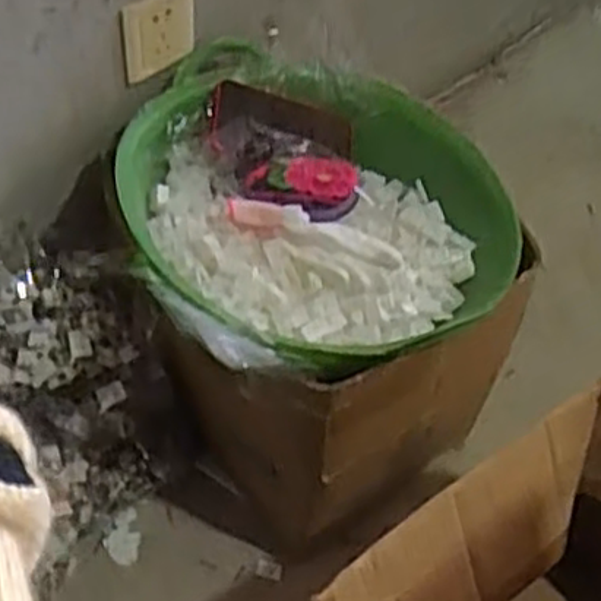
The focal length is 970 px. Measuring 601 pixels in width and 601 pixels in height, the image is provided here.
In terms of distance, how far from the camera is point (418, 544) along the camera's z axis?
0.77 metres

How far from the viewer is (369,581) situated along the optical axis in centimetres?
74.0

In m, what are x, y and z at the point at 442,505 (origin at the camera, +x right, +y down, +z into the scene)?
(0.113, 0.164, 0.776)

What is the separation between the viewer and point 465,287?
0.98m

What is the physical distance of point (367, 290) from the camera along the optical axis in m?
0.90

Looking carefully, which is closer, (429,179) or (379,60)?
(429,179)

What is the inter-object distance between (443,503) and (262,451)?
233 mm

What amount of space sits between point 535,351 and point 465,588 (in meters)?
0.48

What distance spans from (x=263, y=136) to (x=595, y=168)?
781mm

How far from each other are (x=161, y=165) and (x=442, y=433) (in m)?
0.41

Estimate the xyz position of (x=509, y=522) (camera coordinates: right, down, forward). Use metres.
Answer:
(0.179, 0.190, 0.829)

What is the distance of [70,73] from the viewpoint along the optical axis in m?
0.91

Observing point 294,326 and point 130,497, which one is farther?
point 130,497

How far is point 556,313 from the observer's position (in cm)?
132.4

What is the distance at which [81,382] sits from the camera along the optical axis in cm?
93.2

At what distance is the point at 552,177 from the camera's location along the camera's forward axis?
153.2 centimetres

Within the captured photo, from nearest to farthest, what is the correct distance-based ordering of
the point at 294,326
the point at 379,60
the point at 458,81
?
the point at 294,326 → the point at 379,60 → the point at 458,81

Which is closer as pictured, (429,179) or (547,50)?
(429,179)

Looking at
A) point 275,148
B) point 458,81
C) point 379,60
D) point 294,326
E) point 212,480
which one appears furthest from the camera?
point 458,81

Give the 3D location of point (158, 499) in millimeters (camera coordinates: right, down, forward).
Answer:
(-158, 221, 1077)

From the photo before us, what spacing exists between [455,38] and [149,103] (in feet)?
2.27

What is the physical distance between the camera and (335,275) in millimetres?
894

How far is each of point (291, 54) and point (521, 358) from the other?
46.3 cm
